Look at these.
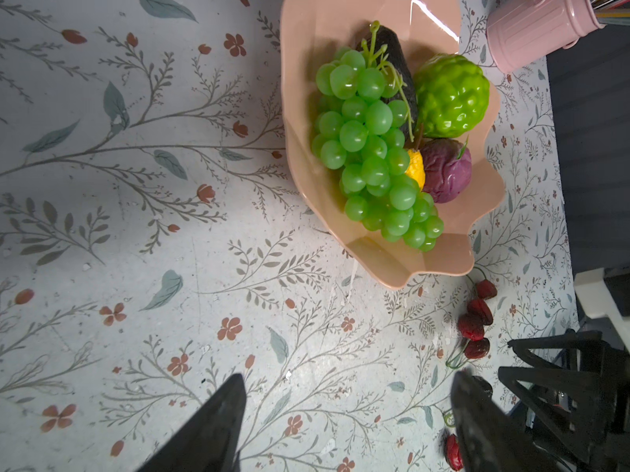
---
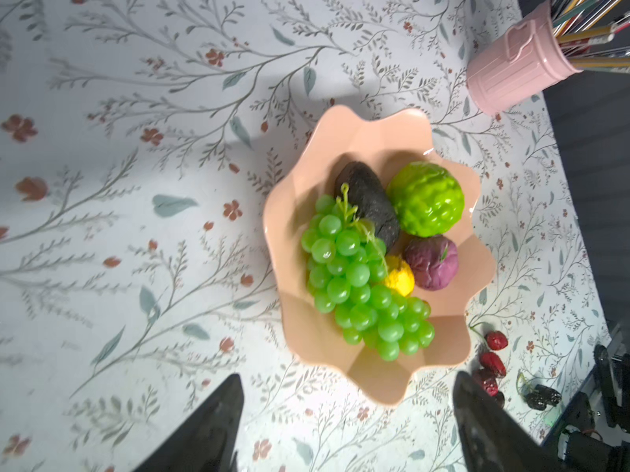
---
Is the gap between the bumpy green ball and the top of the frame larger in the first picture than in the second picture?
no

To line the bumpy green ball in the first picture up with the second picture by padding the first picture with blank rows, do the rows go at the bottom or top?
top

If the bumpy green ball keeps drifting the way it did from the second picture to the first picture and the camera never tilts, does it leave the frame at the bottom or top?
top

